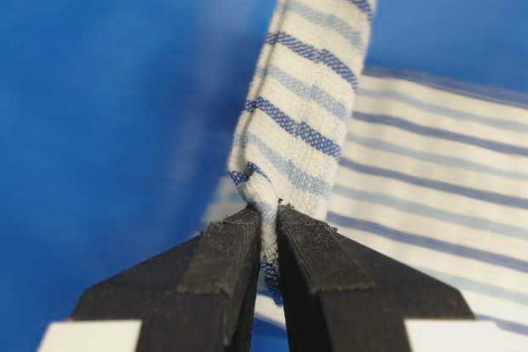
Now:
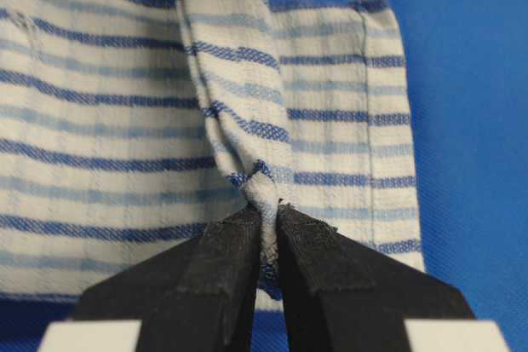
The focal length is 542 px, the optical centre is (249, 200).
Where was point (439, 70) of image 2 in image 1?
out of view
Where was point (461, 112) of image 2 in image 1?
out of view
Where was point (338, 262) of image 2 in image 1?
on the gripper
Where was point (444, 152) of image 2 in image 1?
out of view
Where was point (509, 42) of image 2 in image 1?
out of view
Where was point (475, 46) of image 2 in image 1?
out of view
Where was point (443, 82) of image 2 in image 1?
out of view
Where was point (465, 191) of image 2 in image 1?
out of view
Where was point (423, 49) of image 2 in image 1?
out of view
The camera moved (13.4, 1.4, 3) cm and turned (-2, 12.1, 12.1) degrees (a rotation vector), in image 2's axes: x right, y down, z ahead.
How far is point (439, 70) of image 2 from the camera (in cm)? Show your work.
In image 1: out of view, so can't triangulate
Estimated depth ~ 23.8 cm
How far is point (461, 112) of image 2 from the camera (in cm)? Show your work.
In image 1: out of view, so can't triangulate
Estimated depth ~ 23.1 cm
